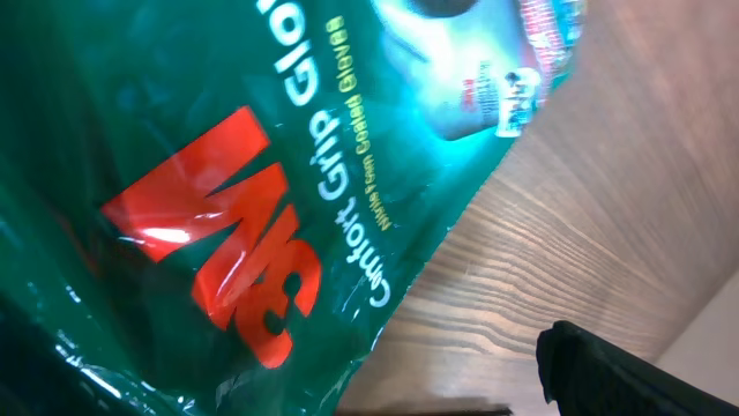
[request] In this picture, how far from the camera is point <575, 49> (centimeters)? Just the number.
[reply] 23.4
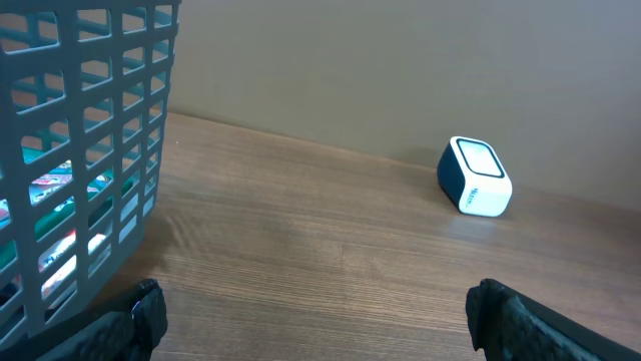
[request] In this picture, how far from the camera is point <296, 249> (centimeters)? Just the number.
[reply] 36.8
